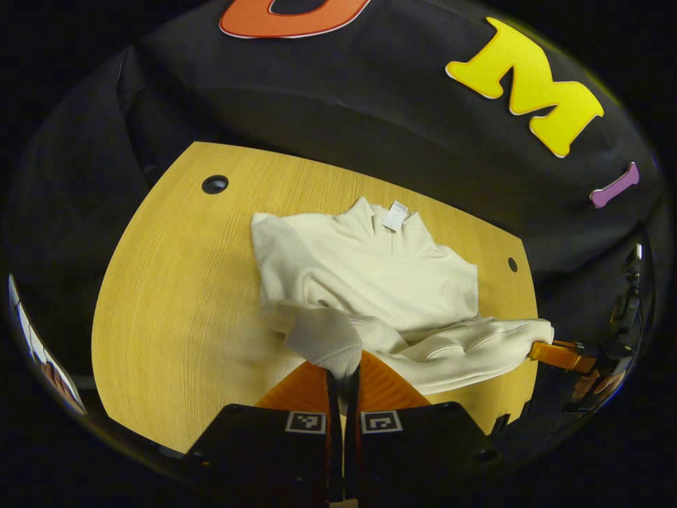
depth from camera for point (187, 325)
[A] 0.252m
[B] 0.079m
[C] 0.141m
A
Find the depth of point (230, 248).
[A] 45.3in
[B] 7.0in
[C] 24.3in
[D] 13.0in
D
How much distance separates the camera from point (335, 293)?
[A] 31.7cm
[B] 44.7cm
A
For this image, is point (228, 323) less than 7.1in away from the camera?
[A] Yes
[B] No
B
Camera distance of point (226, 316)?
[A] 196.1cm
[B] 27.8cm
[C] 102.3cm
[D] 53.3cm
B
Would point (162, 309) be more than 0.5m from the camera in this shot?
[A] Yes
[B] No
B
